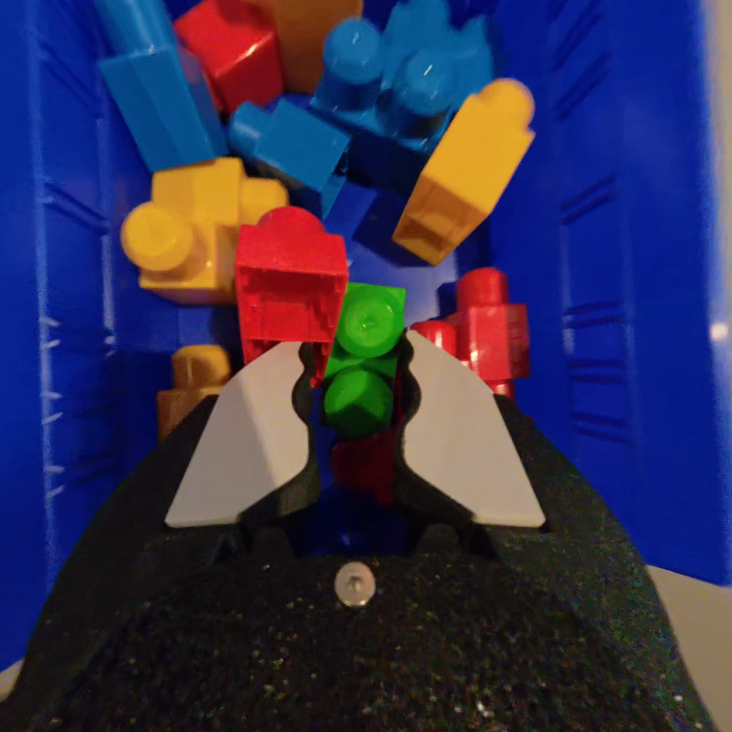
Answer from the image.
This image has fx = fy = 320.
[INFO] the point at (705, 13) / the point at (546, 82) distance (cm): 6.1
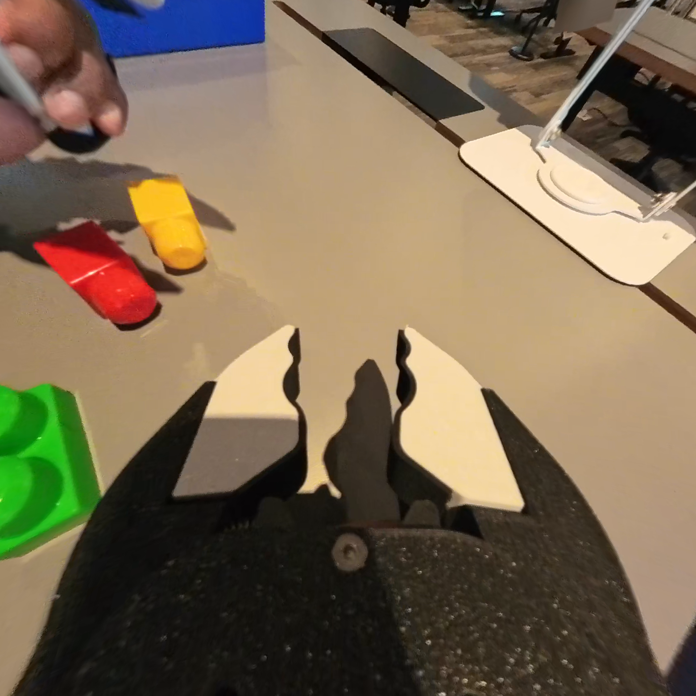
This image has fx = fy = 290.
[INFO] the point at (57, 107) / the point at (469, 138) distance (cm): 37.1
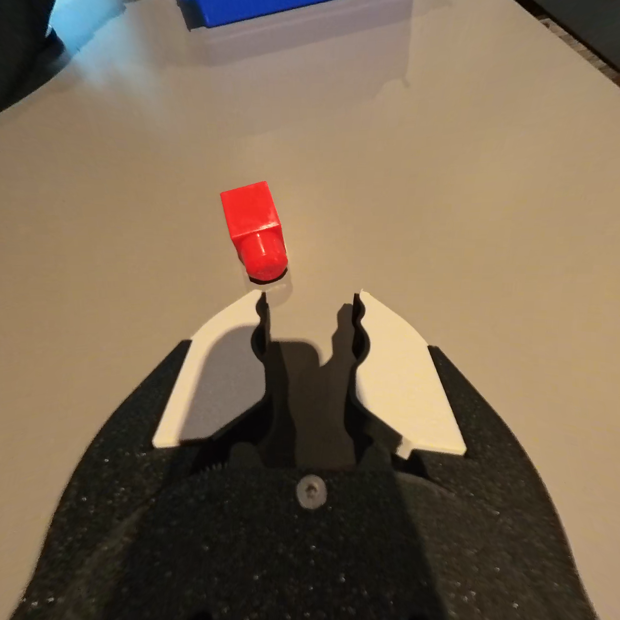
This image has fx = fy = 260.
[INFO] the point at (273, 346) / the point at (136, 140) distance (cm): 23.1
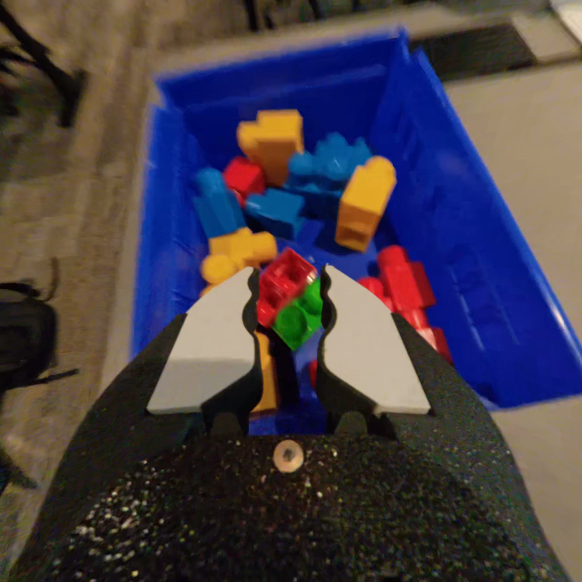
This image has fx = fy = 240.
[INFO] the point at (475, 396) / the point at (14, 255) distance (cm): 195.1
